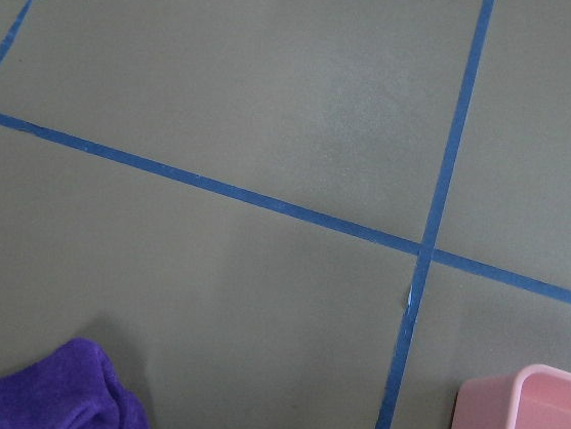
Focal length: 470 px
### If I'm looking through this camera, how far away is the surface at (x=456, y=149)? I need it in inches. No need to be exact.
16 in

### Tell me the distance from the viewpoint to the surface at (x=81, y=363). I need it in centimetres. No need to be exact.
30 cm

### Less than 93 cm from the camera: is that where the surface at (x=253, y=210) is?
yes

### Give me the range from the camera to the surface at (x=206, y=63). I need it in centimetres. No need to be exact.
42 cm

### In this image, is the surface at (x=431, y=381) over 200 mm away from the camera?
yes

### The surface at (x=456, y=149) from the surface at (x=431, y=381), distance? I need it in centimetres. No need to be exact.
19 cm

